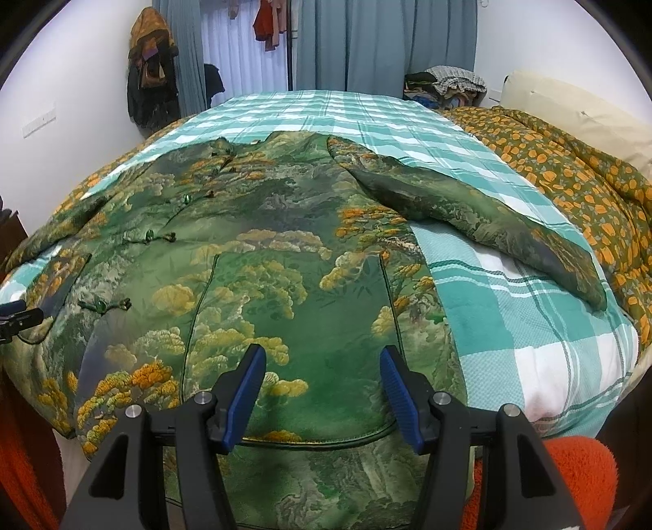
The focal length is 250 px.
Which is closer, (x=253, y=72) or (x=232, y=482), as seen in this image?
(x=232, y=482)

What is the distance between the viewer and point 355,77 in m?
1.81

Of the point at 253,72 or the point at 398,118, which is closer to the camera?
the point at 398,118

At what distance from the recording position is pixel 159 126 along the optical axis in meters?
1.82

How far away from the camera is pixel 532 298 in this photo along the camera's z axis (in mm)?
213

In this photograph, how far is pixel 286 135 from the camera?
0.46 m

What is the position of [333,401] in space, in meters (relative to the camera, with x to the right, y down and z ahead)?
(0.005, 0.065, 0.128)

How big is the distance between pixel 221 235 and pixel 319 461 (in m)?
0.20

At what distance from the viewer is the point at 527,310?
20.2 cm

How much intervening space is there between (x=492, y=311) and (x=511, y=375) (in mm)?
66

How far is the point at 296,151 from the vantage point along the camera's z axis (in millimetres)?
391

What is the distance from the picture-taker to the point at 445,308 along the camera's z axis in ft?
0.66

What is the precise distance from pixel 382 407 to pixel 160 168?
0.51 metres

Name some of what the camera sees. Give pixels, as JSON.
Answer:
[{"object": "curtains", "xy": [187, 61]}, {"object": "pillow", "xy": [570, 102]}, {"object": "orange-patterned quilt", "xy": [570, 175]}]

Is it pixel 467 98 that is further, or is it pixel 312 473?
pixel 467 98

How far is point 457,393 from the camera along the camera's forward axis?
0.409 feet

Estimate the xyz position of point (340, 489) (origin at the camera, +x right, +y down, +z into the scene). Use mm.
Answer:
(8, 104, 95)

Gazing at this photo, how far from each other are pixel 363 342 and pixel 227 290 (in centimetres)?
10.1
